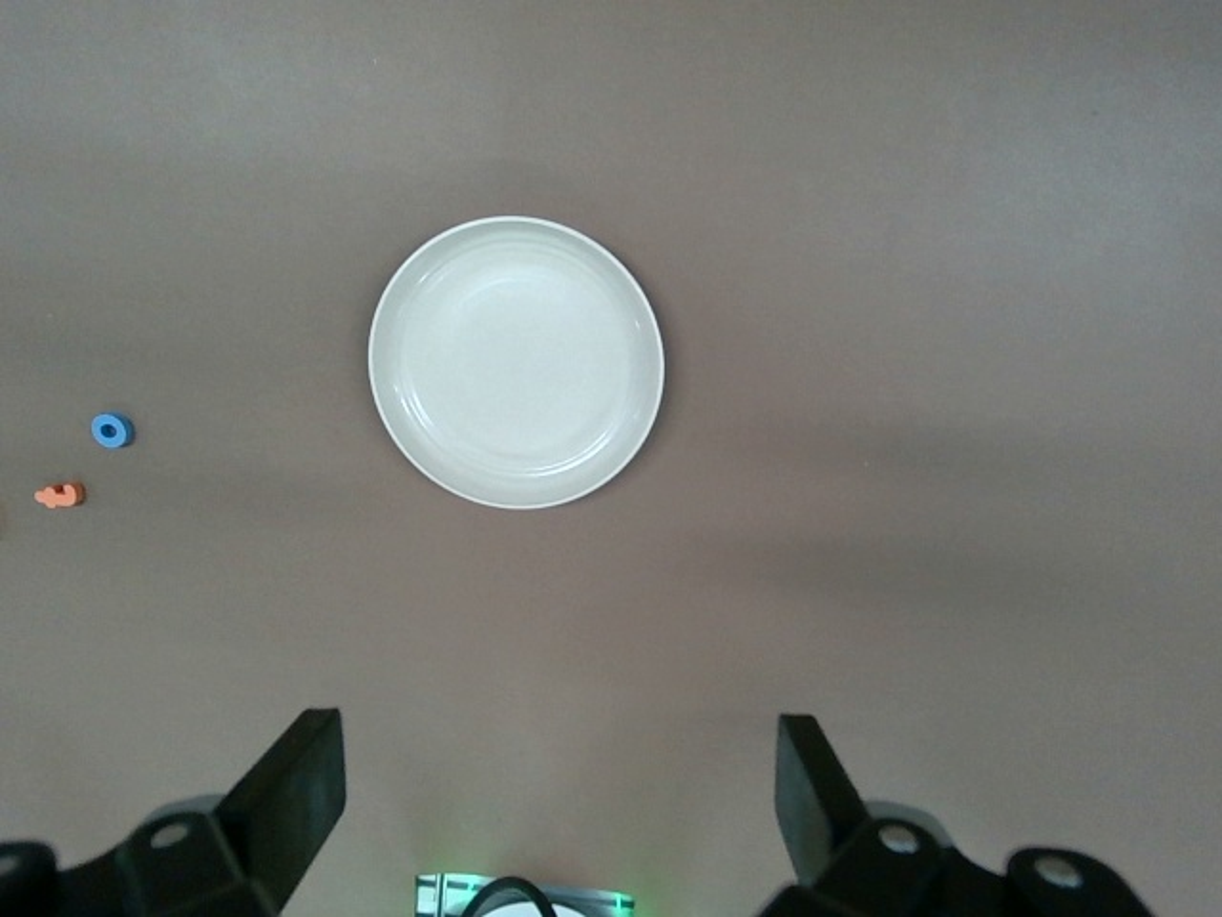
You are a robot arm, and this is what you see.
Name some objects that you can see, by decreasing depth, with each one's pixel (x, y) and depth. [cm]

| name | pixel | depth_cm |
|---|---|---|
| orange plastic piece | [60, 495] | 54.5 |
| blue ring | [111, 430] | 54.1 |
| white plate | [514, 362] | 51.7 |

